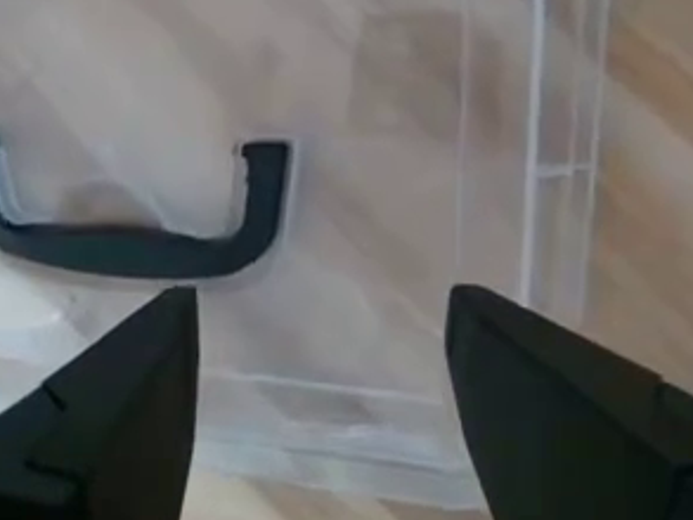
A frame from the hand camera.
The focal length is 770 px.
Work out how far pixel 55,124 is from the camera's viewpoint. [cm] Digits only.
Answer: 22.5
So how far away from us is pixel 225,379 in this picture (cm)? Digits only.
Answer: 24.1
How far would I have to move to get from pixel 325,88 to pixel 592,105 in a straight line (cm)? Digits only.
Answer: 6.5
Compute the norm of the vector from pixel 225,379 to pixel 55,124. [cm] Digits only.
Answer: 9.5
